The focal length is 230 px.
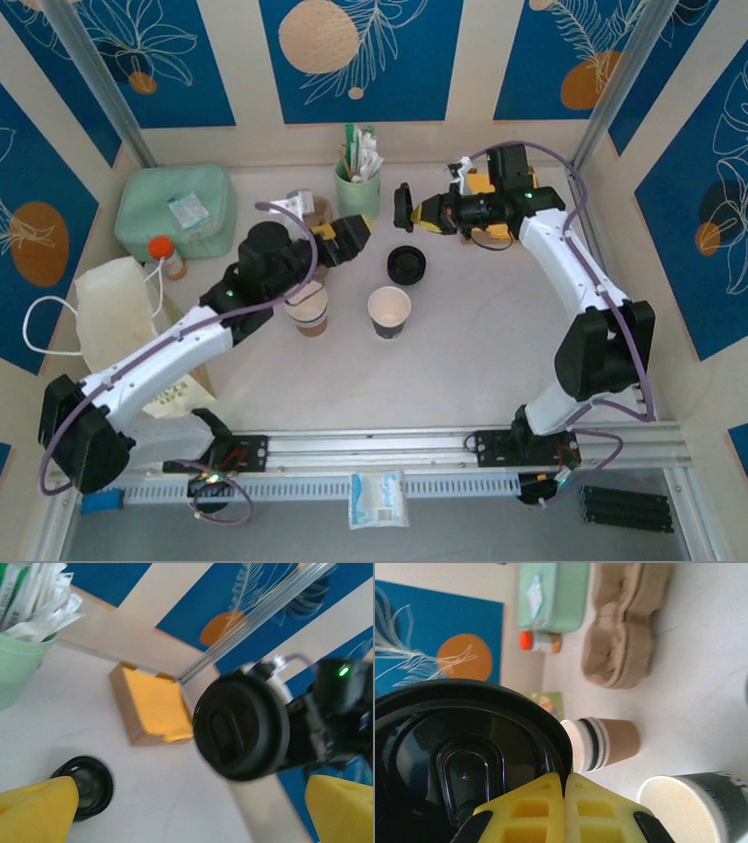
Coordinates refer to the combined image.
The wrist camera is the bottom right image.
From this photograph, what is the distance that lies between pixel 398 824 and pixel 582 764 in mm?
252

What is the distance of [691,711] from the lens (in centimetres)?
31.6

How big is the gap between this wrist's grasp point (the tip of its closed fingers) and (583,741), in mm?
232

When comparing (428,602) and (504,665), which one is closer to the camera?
(428,602)

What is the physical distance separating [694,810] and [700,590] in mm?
272

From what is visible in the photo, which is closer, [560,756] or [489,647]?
[560,756]

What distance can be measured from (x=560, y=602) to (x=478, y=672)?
36.6 centimetres

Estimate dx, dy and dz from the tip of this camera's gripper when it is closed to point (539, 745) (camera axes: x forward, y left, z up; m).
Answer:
(0.001, 0.010, 0.016)

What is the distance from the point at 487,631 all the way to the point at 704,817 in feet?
2.314

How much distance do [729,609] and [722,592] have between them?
0.078 feet

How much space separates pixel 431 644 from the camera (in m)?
0.655

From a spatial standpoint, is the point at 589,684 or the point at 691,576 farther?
the point at 589,684

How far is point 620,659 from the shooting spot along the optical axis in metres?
0.312

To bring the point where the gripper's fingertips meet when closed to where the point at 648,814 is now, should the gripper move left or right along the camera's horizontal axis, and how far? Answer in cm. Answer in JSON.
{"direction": "right", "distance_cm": 2.3}

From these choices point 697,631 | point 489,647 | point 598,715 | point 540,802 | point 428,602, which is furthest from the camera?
point 489,647

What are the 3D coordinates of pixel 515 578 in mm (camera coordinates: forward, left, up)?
(714, 140, 391)

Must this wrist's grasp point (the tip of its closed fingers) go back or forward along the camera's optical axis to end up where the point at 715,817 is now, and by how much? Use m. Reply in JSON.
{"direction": "forward", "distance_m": 0.095}

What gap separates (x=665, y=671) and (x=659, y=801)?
0.648 ft

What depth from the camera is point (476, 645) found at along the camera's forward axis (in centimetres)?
70.9

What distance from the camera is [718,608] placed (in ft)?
0.928

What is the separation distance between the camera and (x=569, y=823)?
2.28 inches

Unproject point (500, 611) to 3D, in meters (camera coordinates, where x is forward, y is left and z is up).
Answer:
(0.718, 0.188, 0.288)

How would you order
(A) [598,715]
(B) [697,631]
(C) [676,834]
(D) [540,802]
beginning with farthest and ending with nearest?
(A) [598,715]
(B) [697,631]
(C) [676,834]
(D) [540,802]

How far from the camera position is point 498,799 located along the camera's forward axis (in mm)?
70

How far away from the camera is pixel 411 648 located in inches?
25.04

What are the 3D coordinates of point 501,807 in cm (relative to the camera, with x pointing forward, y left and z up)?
(6.5, 1.7, -3.0)

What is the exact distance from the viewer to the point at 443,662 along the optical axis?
680mm
